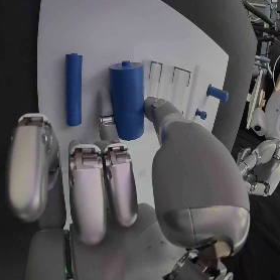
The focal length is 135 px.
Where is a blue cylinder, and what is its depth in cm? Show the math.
Position in the image: (126, 99)
Edges: (111, 101), (143, 101)
Size in the image = 143 - 111 = 32 px
Physical size ~ 3.1 cm
Distance from the camera = focal length * physical size / size in the image = 135 * 3.1 / 32 = 13.1 cm
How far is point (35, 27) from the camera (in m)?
0.083
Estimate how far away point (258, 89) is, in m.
1.064
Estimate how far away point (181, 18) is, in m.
0.167
